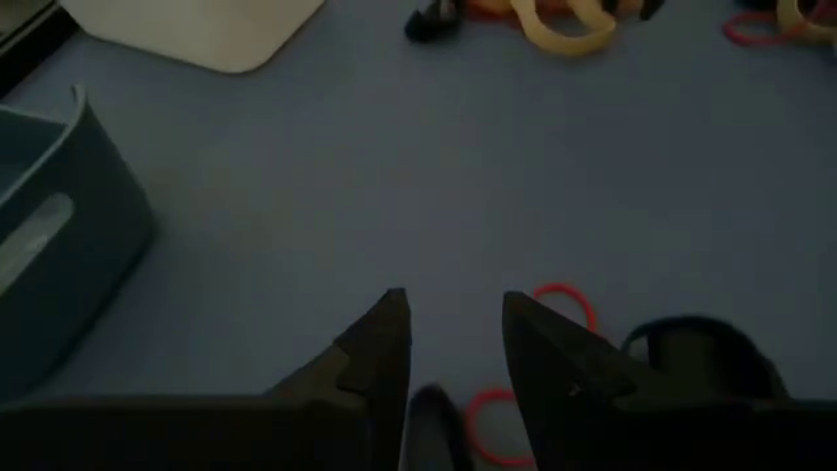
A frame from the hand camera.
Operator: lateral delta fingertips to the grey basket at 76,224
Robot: 15.9 cm left
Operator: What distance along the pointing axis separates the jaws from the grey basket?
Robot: 7.5 cm
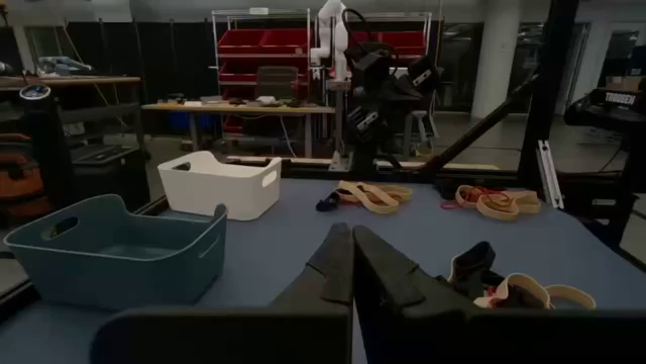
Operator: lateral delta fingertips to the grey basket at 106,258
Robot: 21.2 cm left
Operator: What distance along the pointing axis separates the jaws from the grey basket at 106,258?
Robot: 15.9 cm
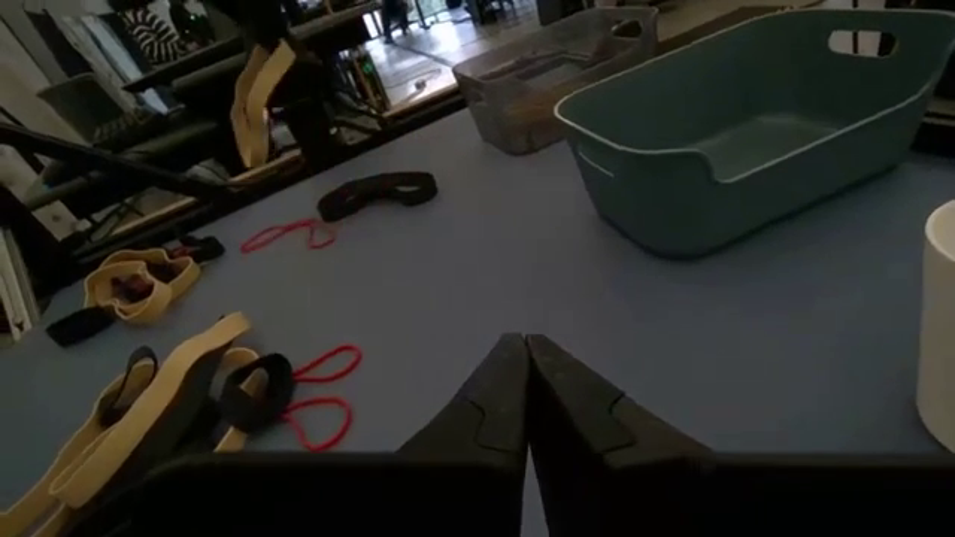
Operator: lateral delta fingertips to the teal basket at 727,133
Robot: 18.4 cm right
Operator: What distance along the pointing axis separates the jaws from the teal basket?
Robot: 30.6 cm
